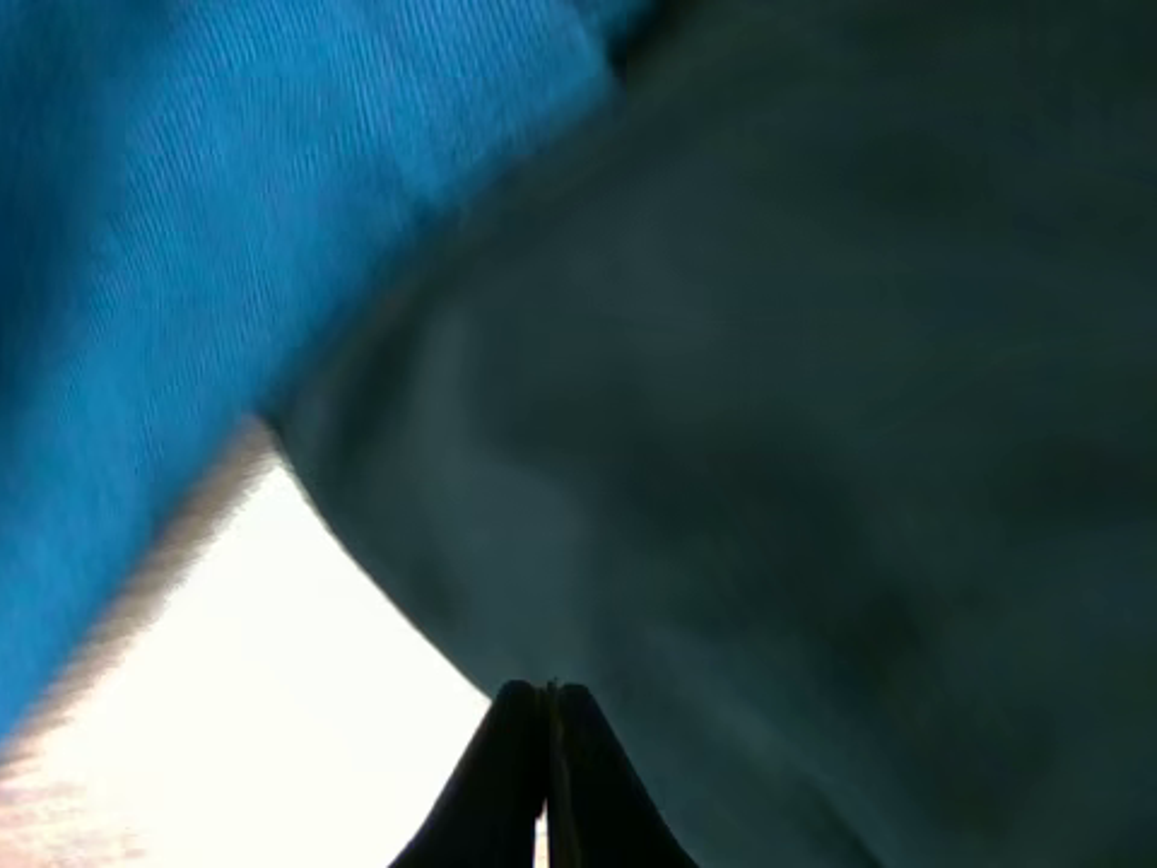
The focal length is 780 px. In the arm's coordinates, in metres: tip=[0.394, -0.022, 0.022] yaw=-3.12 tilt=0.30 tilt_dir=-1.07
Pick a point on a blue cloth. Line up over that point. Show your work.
Blue cloth: pixel (107, 189)
Where the gripper would land: (571, 611)
Error right in the image ≈ -0.075 m
Error up in the image ≈ 0.068 m
Image right, in the arm's axes = (cos(yaw), sin(yaw)) = (cos(-3.12), sin(-3.12)) = (-1.000, -0.022)
Image up, in the arm's axes = (-sin(yaw), cos(yaw)) = (0.022, -1.000)
Move = error right × image right + error up × image up = -0.075 × (-1.000, -0.022) + 0.068 × (0.022, -1.000) = (0.076, -0.066) m
New position = tip + move = (0.394, -0.022) + (0.076, -0.066) = (0.470, -0.088) m
Length of the move = √(0.076² + (-0.066)²) = 0.101 m
Lined up to begin with (within 0.02 m)? 0.101 ≥ 0.02, so no
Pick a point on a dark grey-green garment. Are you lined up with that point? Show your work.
Dark grey-green garment: pixel (803, 444)
Where the gripper would land: (571, 611)
Error right in the image ≈ 0.035 m
Error up in the image ≈ 0.028 m
Image right, in the arm's axes = (cos(yaw), sin(yaw)) = (cos(-3.12), sin(-3.12)) = (-1.000, -0.022)
Image up, in the arm's axes = (-sin(yaw), cos(yaw)) = (0.022, -1.000)
Move = error right × image right + error up × image up = 0.035 × (-1.000, -0.022) + 0.028 × (0.022, -1.000) = (-0.034, -0.029) m
New position = tip + move = (0.394, -0.022) + (-0.034, -0.029) = (0.360, -0.051) m
Length of the move = √((-0.034)² + (-0.029)²) = 0.045 m
Lined up (within 0.02 m)? 0.045 ≥ 0.02, so no
